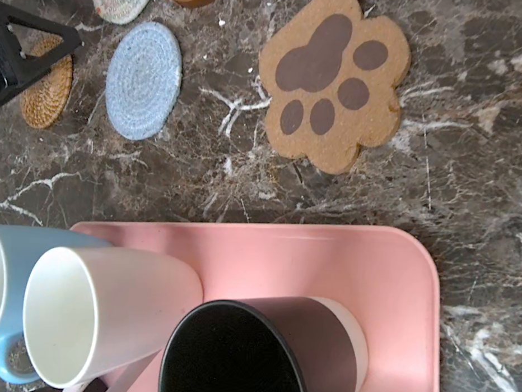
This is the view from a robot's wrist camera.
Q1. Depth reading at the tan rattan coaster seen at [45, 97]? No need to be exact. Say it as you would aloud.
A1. four hundred fifty-two millimetres

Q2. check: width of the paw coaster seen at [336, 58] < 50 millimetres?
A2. no

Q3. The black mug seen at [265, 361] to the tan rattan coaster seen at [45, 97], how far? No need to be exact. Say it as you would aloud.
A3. four hundred thirteen millimetres

